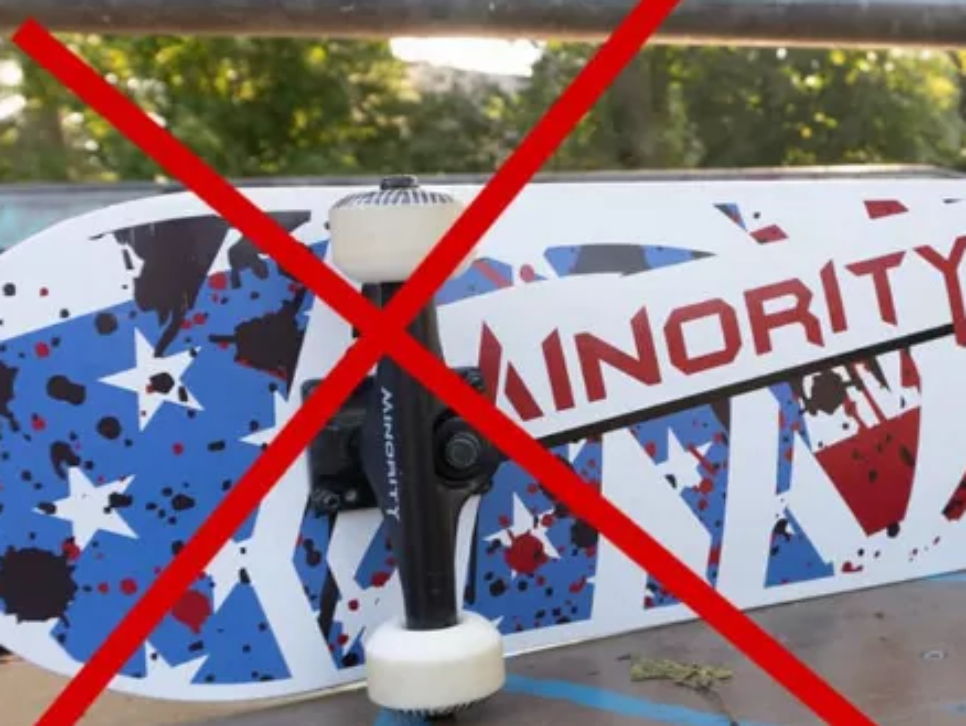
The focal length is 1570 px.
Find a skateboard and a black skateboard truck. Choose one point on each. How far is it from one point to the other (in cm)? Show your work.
Skateboard: pixel (625, 376), depth ≈ 74.1 cm
Black skateboard truck: pixel (411, 468), depth ≈ 61.4 cm
Difference across the image ≈ 9.2 cm
Depth difference = 74.1 - 61.4 = 12.7 cm
Distance = √(difference across the image² + depth difference²) = √(9.2² + 12.7²) = 15.7 cm
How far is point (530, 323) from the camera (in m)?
0.724
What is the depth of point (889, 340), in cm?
80.0
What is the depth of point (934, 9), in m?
0.768
